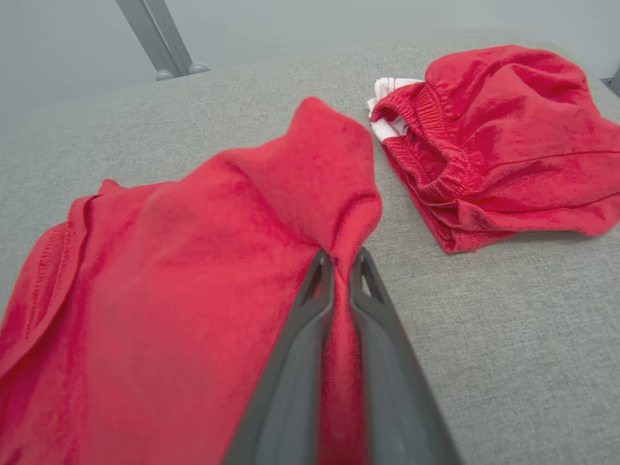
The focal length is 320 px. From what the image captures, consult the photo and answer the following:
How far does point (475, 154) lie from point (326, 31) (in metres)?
0.523

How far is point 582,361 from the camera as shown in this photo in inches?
6.01

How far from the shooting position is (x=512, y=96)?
0.581 feet

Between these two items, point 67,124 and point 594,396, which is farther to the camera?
point 67,124

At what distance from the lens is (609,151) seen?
172mm

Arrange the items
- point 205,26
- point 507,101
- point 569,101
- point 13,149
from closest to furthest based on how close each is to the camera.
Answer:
point 507,101, point 569,101, point 13,149, point 205,26

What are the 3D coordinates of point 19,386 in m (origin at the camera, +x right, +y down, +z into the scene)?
(-0.146, 0.077, 0.161)

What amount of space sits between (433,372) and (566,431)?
65 mm

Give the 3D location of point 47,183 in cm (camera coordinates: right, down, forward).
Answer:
(-22.0, -4.2, 27.4)

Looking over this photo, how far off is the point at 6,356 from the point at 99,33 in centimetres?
62.5

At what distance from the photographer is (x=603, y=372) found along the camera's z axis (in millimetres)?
149

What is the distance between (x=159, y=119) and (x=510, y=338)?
0.329 m

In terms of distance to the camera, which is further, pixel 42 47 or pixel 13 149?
pixel 42 47

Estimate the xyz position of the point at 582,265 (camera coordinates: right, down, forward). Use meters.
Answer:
(0.162, 0.020, 0.177)

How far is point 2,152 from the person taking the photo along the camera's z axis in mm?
317

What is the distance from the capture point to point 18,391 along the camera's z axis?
0.529 feet

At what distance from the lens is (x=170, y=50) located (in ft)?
1.992

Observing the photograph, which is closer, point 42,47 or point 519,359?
point 519,359

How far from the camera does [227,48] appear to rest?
609mm

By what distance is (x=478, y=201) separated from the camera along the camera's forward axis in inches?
7.06

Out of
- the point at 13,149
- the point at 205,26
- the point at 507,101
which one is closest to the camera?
the point at 507,101

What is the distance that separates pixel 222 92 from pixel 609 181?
0.323 metres

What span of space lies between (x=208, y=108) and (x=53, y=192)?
5.76 inches
